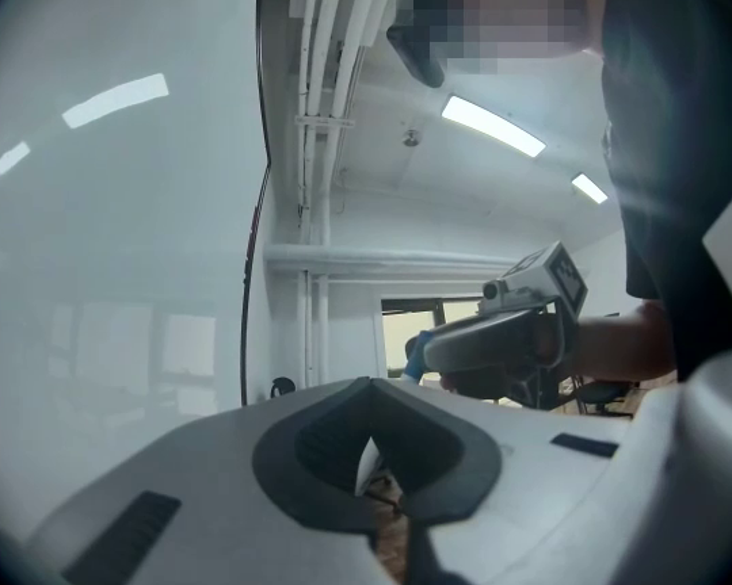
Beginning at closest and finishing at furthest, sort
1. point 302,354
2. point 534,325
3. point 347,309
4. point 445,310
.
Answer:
1. point 534,325
2. point 302,354
3. point 347,309
4. point 445,310

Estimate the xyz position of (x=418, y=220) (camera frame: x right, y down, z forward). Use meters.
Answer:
(0.720, -0.997, 2.657)

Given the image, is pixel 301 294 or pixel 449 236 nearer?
pixel 301 294

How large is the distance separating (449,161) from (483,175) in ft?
2.182

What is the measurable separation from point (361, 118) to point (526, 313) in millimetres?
2501

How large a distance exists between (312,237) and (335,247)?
0.496m

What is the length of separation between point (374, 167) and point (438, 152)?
0.866 metres

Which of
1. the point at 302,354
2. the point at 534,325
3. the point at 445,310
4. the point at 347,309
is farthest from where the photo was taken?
the point at 445,310

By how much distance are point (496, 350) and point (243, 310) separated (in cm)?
37.8

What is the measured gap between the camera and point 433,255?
2.013 metres

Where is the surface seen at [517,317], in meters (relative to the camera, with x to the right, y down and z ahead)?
(0.124, 0.022, 0.145)

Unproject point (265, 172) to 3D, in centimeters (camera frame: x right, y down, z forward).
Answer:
(-24.7, -28.7, 41.9)

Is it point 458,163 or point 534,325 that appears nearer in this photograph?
point 534,325

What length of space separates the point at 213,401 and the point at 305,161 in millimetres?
1926

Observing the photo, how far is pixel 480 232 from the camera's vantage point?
297.0 centimetres

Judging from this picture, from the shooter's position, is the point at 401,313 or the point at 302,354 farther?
the point at 401,313

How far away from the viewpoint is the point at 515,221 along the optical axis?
343.0 cm

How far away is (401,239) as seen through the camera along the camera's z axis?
2.479m

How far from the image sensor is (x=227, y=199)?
25.3 cm

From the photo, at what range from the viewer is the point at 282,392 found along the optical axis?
1431 mm

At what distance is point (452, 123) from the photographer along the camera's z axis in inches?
71.24

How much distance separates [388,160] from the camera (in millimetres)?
2339

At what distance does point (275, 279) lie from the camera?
2127 mm
